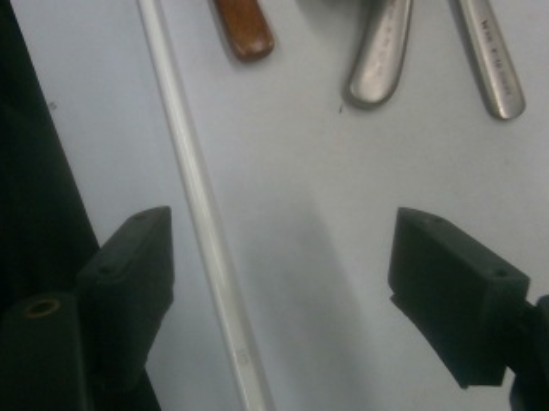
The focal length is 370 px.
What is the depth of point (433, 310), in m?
0.079
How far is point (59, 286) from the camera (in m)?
0.169
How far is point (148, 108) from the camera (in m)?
0.138
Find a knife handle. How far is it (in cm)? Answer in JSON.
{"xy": [249, 38], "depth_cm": 13.3}
